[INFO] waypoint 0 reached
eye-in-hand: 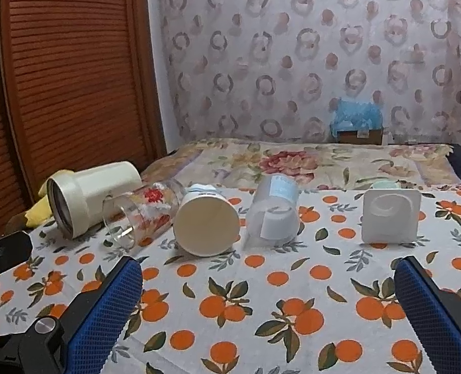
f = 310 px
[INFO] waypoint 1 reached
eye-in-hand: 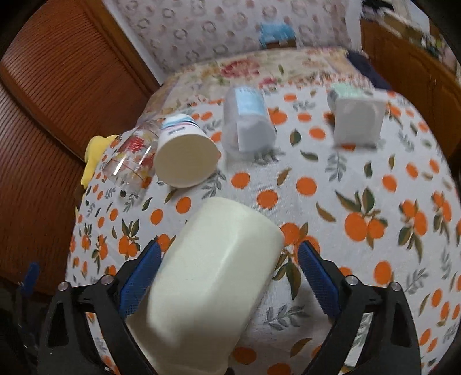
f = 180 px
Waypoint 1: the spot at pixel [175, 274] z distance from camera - 0.097 m
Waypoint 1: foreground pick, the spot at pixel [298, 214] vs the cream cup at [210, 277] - The cream cup at [210, 277]
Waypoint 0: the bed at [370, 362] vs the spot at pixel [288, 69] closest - The bed at [370, 362]
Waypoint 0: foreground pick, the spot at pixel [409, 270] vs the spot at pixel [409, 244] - The spot at pixel [409, 270]
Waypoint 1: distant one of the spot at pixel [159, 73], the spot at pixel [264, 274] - The spot at pixel [159, 73]
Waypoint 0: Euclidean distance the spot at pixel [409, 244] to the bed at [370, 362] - 0.161 m
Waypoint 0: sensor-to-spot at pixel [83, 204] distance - 0.380 m
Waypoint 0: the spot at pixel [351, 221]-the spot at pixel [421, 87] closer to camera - The spot at pixel [351, 221]
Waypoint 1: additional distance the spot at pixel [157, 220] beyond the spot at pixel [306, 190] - 0.043 m
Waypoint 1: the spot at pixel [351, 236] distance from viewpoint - 0.129 m
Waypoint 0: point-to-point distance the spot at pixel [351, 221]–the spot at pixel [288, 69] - 1.924 m
